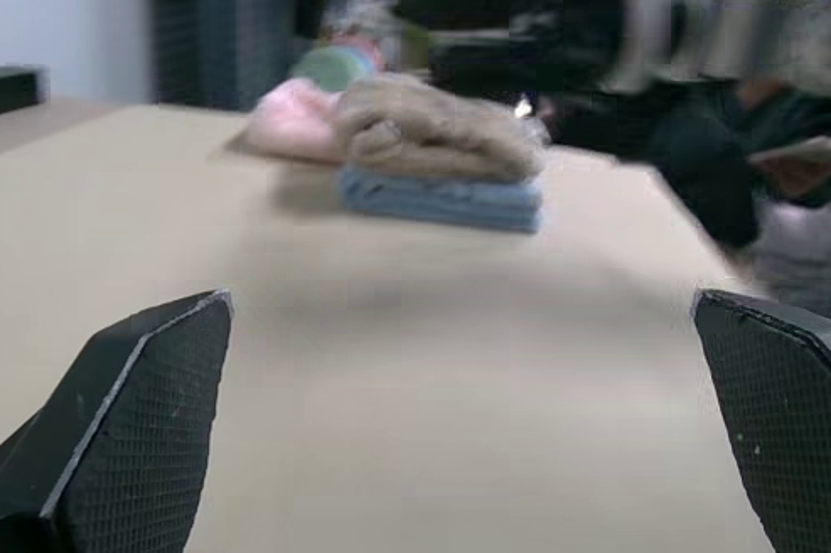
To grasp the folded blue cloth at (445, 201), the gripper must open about 0.032 m.
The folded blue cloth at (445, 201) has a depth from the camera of 0.487 m.
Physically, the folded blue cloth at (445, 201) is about 0.146 m in length.
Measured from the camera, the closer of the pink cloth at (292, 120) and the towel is the towel.
